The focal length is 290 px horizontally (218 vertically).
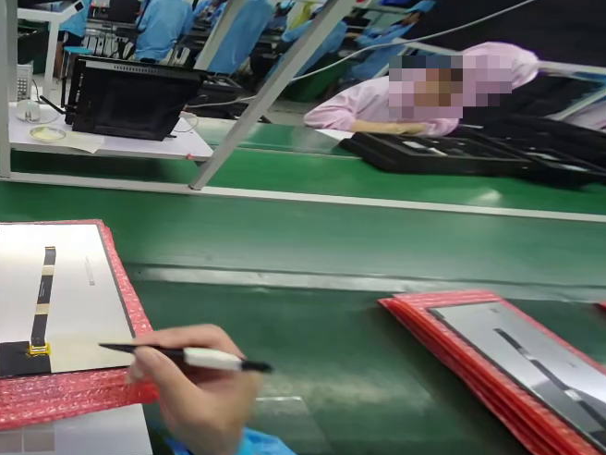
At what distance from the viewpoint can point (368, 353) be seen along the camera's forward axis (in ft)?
2.112

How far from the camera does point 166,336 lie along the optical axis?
0.721 feet

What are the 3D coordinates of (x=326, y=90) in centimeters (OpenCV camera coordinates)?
(29.2, -236.0, 532.8)

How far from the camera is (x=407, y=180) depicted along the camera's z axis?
1.697 meters

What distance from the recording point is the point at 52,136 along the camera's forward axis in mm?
521

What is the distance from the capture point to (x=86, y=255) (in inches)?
12.57

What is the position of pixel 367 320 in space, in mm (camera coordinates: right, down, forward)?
(101, 208, 710)

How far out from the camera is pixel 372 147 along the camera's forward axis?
58.61 inches

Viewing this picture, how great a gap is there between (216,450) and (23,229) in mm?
329

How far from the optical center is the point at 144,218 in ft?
2.376

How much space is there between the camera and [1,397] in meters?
0.160

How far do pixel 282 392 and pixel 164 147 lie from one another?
0.634 metres

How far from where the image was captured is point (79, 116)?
0.556 meters

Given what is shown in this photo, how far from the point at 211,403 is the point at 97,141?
640 millimetres

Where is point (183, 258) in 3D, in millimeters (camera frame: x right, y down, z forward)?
(-157, 71, 578)
